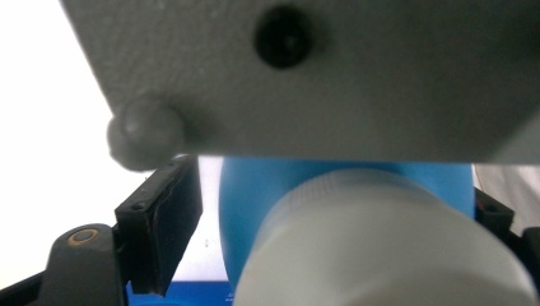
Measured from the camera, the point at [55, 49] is 32.2 cm away.
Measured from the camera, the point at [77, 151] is 34.4 cm away.
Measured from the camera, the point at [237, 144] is 5.6 cm away.
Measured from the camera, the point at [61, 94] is 33.1 cm away.
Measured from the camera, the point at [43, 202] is 35.9 cm away.
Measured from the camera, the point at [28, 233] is 36.9 cm away.
